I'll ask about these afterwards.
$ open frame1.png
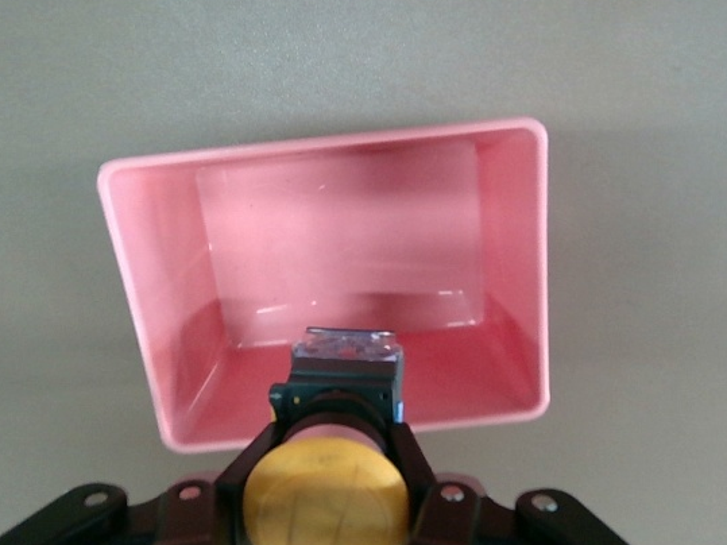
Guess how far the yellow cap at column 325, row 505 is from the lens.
11.3 cm

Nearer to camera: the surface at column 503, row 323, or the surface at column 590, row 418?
The surface at column 503, row 323

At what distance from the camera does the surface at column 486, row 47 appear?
22.1 cm

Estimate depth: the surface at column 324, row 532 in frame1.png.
11.4 cm

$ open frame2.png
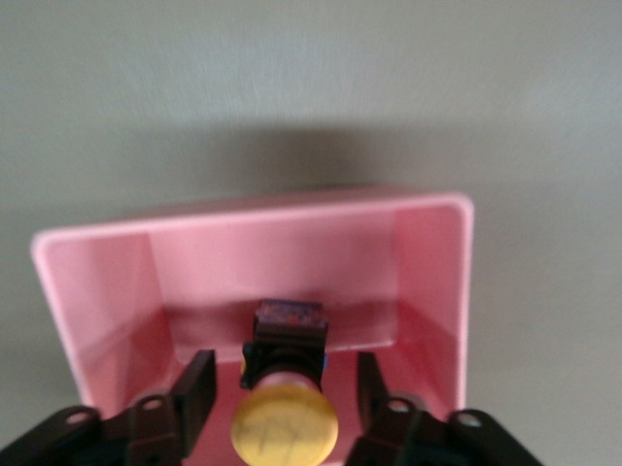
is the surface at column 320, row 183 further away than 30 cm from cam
No

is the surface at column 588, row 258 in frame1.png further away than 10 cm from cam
Yes

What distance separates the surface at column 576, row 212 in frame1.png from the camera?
24.2 cm

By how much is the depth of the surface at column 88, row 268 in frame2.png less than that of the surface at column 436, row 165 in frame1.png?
9.5 cm

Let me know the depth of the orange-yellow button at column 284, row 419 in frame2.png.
13.2 cm

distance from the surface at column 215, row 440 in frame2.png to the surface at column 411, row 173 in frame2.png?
16.0 cm

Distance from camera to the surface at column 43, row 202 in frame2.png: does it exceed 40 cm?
No

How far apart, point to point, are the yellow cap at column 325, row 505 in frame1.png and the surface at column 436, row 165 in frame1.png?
16.2 cm

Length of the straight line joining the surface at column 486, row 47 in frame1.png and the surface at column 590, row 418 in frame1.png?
19.5 cm

